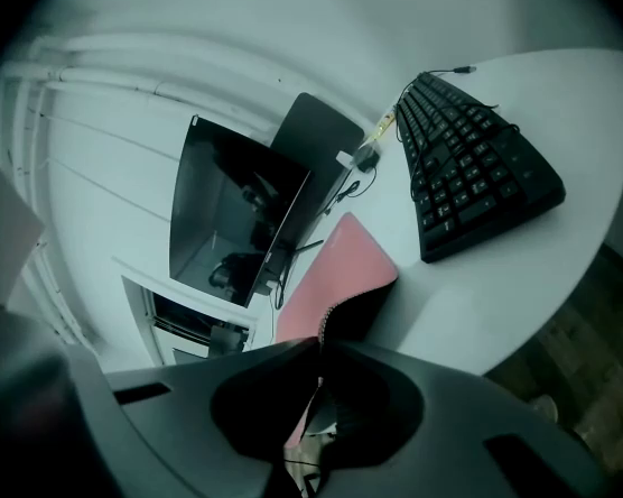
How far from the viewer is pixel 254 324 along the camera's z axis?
3.250 ft

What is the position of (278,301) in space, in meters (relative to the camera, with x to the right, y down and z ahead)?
(-0.139, 0.215, 0.680)

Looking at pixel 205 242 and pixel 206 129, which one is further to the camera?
pixel 205 242

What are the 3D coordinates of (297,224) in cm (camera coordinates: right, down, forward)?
(-5.2, -8.9, 62.5)

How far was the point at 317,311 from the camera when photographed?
1.125 ft

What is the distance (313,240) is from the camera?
570 mm

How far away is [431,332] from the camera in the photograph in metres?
0.12

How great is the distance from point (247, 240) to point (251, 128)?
38.6cm

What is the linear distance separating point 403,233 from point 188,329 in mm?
2083

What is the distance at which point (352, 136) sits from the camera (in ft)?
1.57

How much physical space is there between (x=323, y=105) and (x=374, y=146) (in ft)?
0.67

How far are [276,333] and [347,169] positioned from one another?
0.61 meters

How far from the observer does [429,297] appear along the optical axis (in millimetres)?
140

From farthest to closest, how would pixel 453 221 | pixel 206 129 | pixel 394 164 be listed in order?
pixel 206 129 > pixel 394 164 > pixel 453 221

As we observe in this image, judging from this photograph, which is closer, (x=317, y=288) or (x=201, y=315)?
(x=317, y=288)

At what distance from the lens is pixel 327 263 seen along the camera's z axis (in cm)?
39.2

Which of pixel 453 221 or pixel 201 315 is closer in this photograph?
pixel 453 221

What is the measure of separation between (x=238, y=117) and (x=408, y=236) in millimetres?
645

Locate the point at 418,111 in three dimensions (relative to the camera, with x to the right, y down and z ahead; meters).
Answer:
(0.185, -0.248, 0.221)

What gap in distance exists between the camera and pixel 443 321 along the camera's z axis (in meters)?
0.12

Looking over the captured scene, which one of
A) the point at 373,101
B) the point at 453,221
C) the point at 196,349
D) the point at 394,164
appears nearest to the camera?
the point at 453,221

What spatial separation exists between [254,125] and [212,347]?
1.43 metres

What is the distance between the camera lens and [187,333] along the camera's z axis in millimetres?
1466
